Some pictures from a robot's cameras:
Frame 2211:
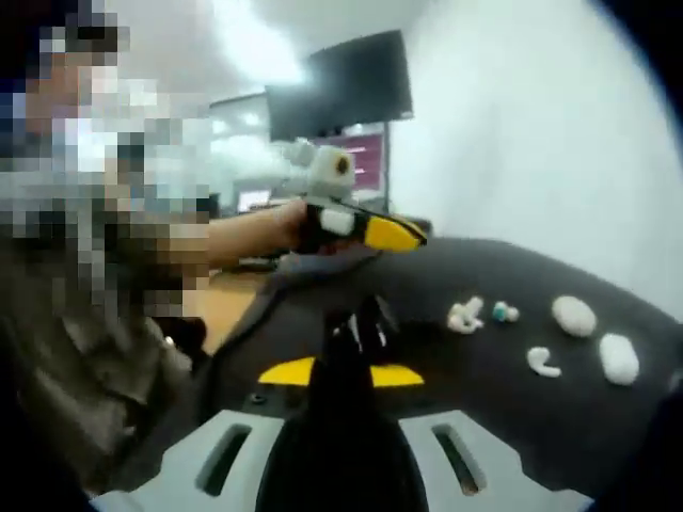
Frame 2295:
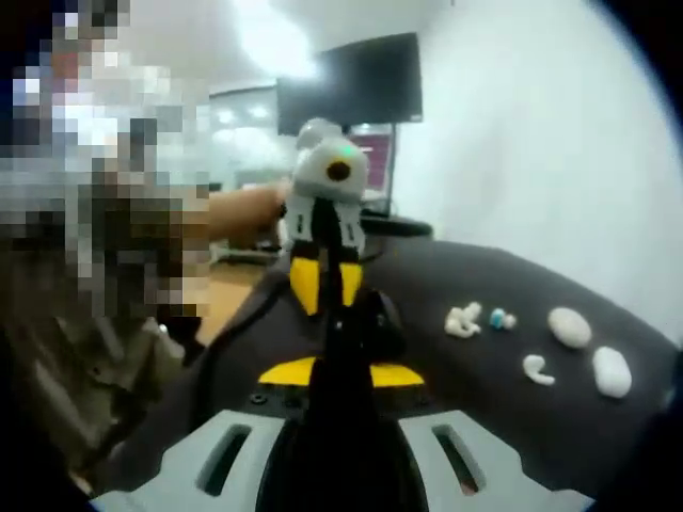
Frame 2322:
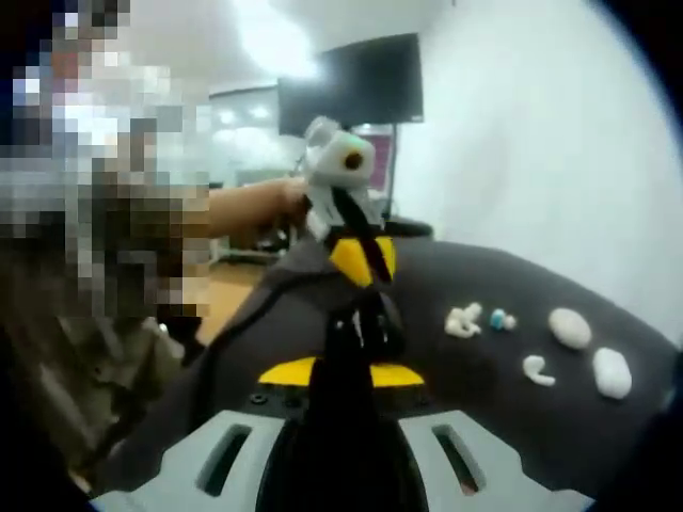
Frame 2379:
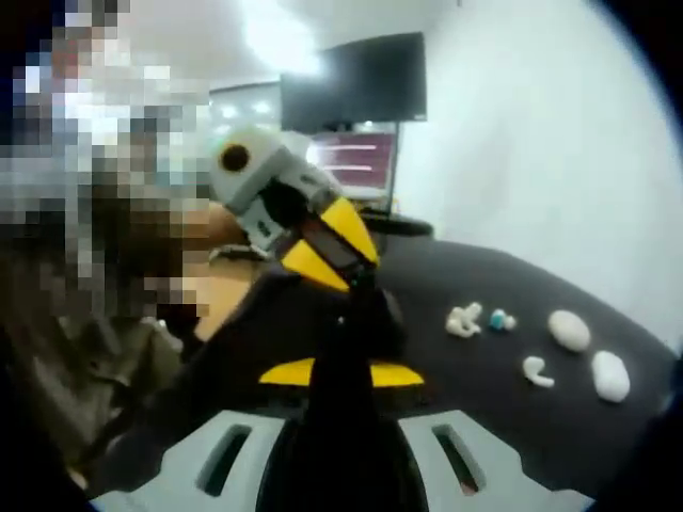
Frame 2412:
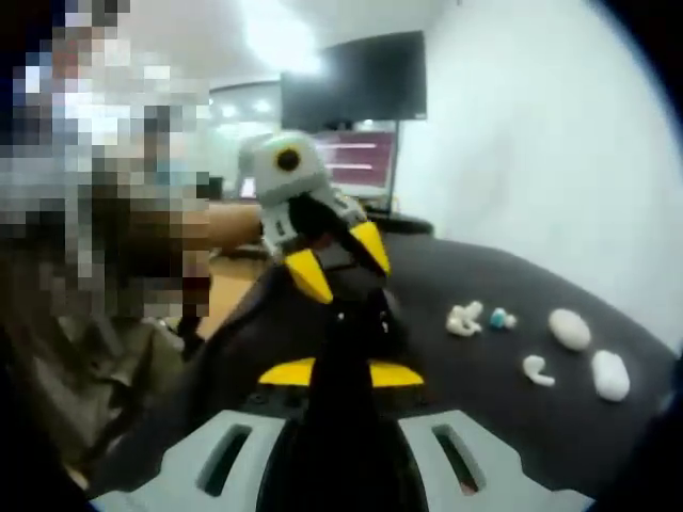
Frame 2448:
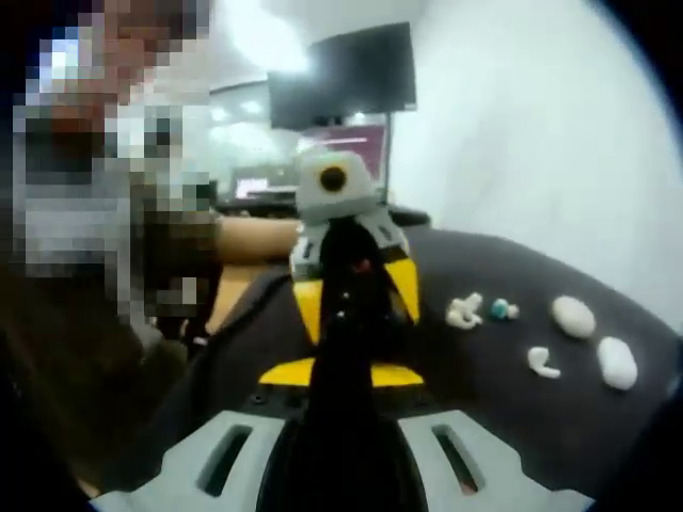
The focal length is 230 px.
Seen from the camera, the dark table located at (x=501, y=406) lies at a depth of 8.0 centimetres.
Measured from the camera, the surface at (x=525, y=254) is 43.8 centimetres away.
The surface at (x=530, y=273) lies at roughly 29.5 centimetres from the camera.
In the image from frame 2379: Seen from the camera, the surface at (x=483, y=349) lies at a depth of 14.5 centimetres.
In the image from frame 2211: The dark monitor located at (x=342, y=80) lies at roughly 63.0 centimetres from the camera.
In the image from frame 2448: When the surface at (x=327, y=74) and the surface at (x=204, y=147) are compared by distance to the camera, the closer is the surface at (x=327, y=74).
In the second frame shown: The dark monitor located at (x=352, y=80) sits 63.1 centimetres from the camera.
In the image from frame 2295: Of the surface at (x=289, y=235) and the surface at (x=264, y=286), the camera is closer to the surface at (x=289, y=235).
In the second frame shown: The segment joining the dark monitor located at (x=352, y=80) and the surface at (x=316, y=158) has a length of 69.0 centimetres.
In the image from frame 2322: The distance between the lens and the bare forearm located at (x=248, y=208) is 28.8 centimetres.
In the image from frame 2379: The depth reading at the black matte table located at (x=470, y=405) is 9.2 centimetres.
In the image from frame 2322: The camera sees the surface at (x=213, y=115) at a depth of 217.1 centimetres.
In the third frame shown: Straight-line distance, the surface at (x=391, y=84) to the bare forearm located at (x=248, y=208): 63.6 centimetres.
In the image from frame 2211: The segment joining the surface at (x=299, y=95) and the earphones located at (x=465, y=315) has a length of 95.3 centimetres.
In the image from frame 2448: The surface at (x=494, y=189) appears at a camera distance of 69.1 centimetres.
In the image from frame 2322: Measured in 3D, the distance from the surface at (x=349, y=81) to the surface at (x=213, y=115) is 257.8 centimetres.
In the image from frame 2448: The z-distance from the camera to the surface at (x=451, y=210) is 103.7 centimetres.
